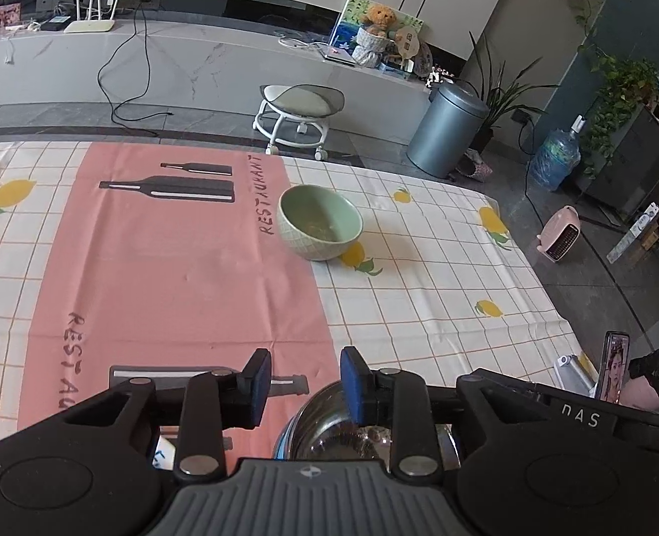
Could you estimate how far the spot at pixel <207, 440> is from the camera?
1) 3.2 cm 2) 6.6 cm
2)
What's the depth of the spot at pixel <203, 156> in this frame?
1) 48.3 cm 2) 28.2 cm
1)
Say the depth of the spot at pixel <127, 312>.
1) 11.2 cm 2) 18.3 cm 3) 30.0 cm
3)
